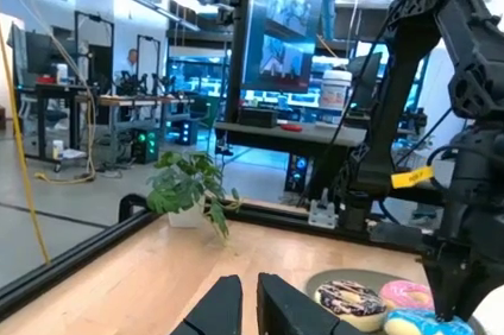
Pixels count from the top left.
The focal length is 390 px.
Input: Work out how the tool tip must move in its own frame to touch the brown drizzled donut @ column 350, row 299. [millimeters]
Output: right: 145, then down: 178, then forward: 274
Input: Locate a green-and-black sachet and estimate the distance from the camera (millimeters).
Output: not in the image
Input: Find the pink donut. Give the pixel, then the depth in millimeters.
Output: column 408, row 291, 452 mm
